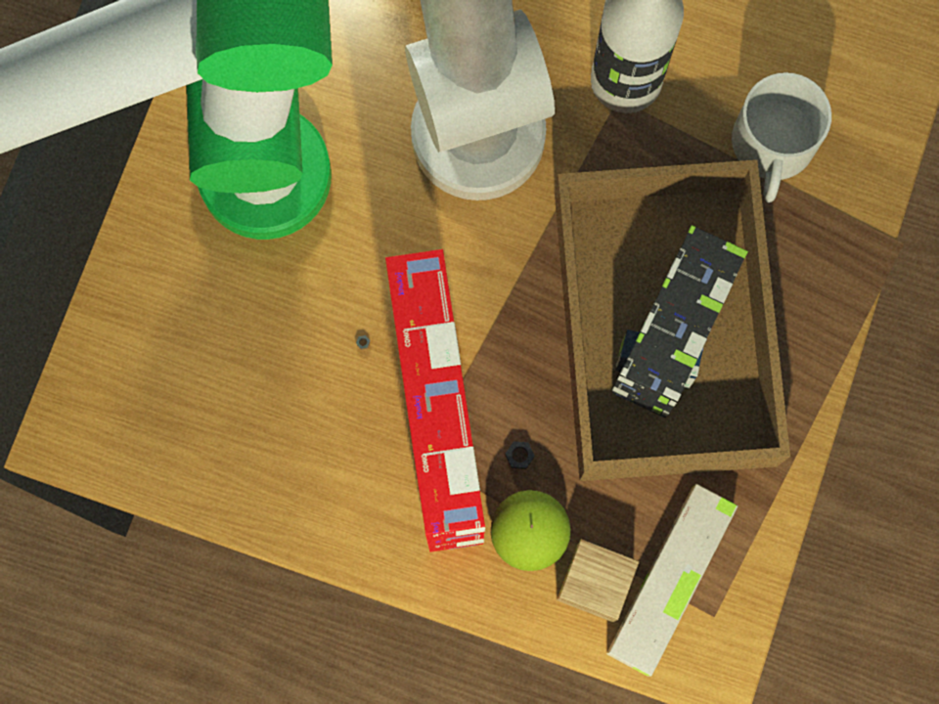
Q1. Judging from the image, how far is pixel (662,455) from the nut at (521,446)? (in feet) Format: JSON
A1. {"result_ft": 0.5}

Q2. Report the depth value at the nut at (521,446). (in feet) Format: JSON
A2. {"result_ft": 5.8}

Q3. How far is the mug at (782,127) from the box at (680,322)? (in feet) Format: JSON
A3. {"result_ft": 0.9}

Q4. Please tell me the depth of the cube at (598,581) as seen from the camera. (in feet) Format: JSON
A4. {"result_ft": 5.5}

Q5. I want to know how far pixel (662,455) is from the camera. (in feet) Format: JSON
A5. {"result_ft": 5.8}

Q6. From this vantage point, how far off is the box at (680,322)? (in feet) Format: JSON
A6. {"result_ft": 5.5}

